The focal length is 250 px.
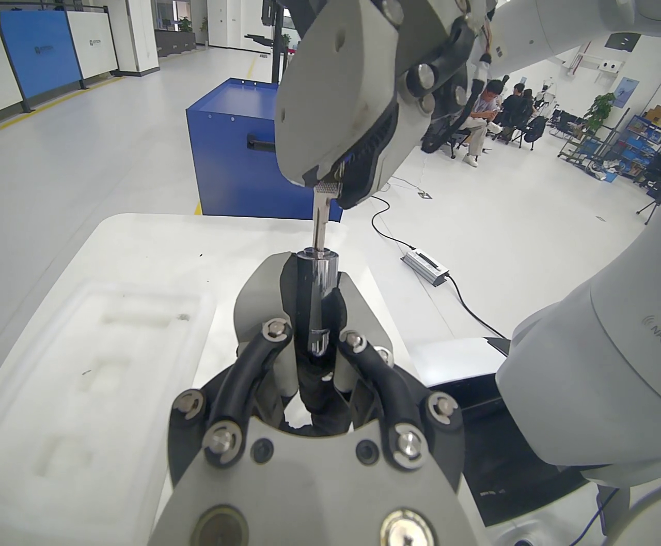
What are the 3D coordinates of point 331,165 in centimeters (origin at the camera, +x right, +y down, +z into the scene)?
(0.5, -3.6, 7.9)

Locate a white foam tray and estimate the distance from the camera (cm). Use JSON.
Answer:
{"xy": [77, 361], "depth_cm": 29.4}

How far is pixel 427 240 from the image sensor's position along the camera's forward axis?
1874mm

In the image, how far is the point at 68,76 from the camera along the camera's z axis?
10.519 feet

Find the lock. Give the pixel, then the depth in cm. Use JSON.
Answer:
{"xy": [315, 296], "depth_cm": 10.8}

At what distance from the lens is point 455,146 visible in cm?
407.1

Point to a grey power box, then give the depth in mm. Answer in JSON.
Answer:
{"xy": [427, 266], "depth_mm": 1523}

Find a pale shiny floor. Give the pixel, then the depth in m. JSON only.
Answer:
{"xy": [102, 129], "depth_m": 2.420}

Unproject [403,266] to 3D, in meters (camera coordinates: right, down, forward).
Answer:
(0.565, -0.069, 1.598)

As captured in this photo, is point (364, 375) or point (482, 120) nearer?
point (364, 375)

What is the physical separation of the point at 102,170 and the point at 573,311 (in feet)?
8.841

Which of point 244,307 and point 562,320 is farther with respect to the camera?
point 562,320

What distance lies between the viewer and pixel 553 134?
16.911 feet

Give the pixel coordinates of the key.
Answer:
(320, 222)

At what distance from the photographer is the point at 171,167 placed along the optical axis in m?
2.037

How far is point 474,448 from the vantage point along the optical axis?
0.596 m

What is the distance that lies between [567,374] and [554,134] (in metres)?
7.779

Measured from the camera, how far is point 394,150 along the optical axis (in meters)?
0.087

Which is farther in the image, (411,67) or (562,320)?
(562,320)

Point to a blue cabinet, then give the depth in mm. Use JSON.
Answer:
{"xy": [233, 154], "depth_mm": 592}

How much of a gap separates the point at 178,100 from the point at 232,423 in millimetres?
4743

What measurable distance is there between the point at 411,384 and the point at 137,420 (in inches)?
12.49

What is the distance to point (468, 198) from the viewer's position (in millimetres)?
2623
